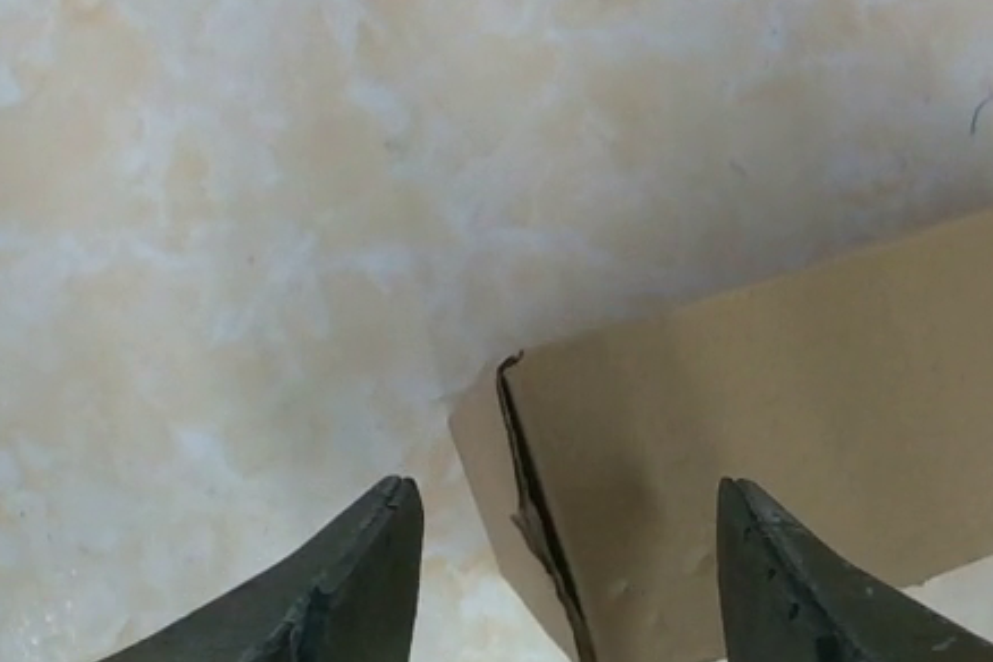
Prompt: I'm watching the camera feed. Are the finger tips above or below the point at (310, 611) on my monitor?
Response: The finger tips appear above the point at (310, 611) in the image.

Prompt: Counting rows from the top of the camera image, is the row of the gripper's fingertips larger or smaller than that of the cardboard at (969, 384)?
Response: The row number is larger for the gripper's fingertips.

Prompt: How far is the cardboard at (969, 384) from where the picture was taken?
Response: It's roughly 17.7 centimetres from the lens.

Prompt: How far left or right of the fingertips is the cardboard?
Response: Approximately 7.3 centimetres to the right.

